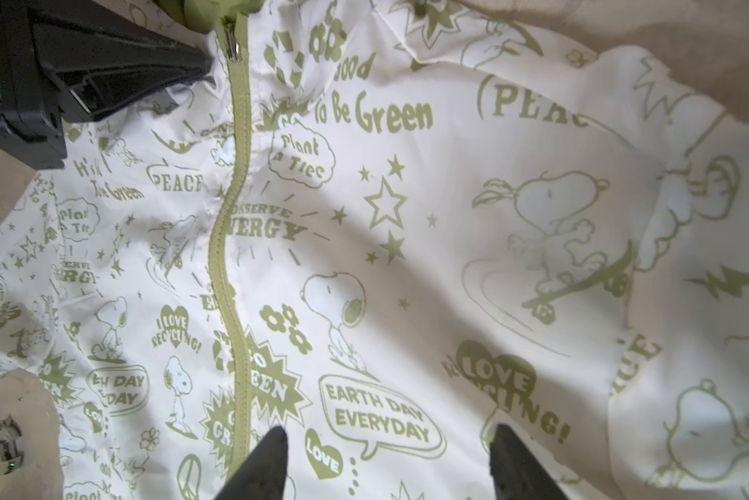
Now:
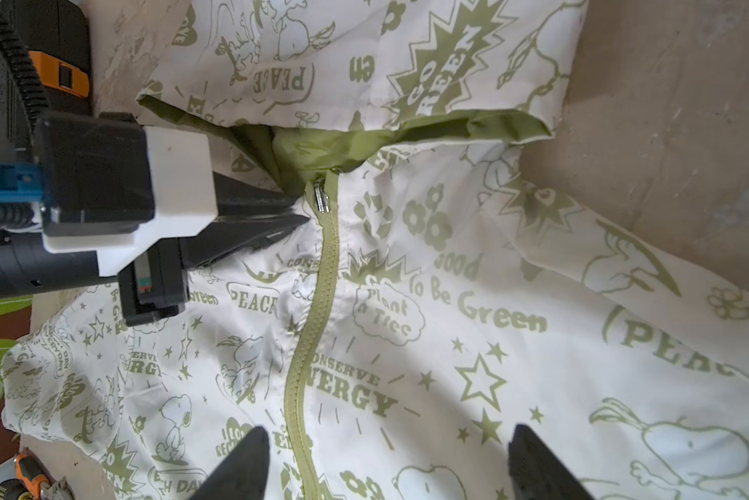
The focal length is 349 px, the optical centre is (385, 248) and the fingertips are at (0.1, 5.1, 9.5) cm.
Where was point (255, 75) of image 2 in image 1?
out of view
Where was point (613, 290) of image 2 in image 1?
[486, 61]
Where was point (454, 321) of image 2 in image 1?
[355, 141]
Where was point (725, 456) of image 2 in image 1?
[576, 195]
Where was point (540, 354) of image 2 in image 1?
[431, 152]
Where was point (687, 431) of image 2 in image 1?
[547, 182]
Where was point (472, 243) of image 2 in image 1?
[364, 43]
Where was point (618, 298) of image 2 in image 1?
[489, 67]
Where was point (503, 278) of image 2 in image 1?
[392, 73]
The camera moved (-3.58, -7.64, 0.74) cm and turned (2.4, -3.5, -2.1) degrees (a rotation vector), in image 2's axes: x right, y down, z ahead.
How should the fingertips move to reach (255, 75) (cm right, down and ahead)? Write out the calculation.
Match in image 1: out of view, so can't triangulate
Depth: about 21.1 cm
Right of the camera: about -7.9 cm
Down from the camera: about -9.7 cm
From the fingertips = (right, down, depth) - fingertips = (-7.9, -9.7, 21.1) - (0.1, 5.1, 9.5) = (-8.0, -14.8, 11.6) cm
Would the fingertips close on that exact spot? no
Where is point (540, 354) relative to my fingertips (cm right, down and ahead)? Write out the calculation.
Match in image 1: (431, 152)
Lens distortion: small
With the camera's turn undone = (431, 152) rotated by (-2.4, 3.5, 2.1) degrees = (456, 169)
Shift in y = 169 - 354 = -185 px
Pixels from centre = 169 - 248 = -79 px
Depth = (focal length * move down - pixels from centre * move ahead) / shift = (349 * (-7.64) - (-79) * 0.74) / (-185) = (-2666.36 - (-58.46)) / (-185) = -2607.9 / (-185) = 14.1 cm
Right of the camera: about 6.3 cm
Down from the camera: about 4.0 cm
From the fingertips = (right, down, depth) - fingertips = (6.3, 4.0, 14.1) - (0.1, 5.1, 9.5) = (6.2, -1.1, 4.6) cm
Would the fingertips close on that exact spot? no
